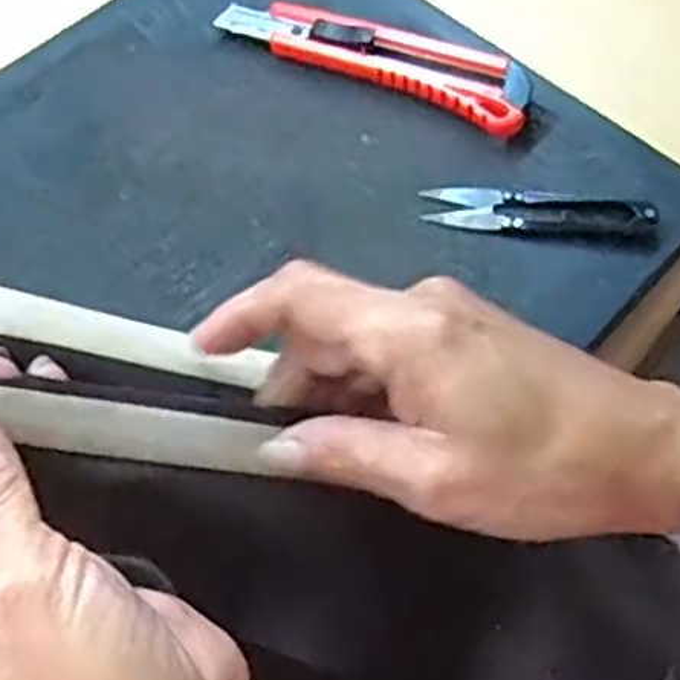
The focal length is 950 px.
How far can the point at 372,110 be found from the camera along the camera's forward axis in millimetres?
445

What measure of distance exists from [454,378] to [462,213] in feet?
0.612

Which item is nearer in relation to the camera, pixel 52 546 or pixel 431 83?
pixel 52 546

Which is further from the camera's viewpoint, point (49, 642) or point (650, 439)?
point (650, 439)

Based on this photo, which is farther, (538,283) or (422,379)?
(538,283)

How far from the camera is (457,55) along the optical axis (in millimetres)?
439

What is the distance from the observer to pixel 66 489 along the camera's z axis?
26.1 cm

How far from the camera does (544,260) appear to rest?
40.7 centimetres

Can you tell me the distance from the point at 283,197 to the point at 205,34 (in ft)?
0.357

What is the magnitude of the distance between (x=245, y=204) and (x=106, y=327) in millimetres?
158

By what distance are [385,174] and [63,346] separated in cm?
20.5

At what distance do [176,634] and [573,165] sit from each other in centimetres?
28.2

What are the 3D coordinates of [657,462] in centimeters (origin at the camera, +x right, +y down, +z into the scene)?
(8.1, 3.1, 24.4)

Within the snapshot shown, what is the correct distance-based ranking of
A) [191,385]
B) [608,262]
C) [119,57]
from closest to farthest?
[191,385], [608,262], [119,57]

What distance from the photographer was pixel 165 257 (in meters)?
0.405

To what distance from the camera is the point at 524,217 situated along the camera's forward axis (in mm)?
409

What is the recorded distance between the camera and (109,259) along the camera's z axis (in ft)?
1.325

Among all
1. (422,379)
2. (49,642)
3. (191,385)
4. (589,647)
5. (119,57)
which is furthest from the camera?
(119,57)

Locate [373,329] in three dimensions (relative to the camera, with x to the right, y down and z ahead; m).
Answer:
(0.009, -0.003, 0.249)

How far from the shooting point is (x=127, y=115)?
44.0 centimetres

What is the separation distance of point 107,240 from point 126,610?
0.219 m

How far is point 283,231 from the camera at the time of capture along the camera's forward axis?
0.414 metres

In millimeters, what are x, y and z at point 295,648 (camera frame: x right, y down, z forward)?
(-13, 94, 300)
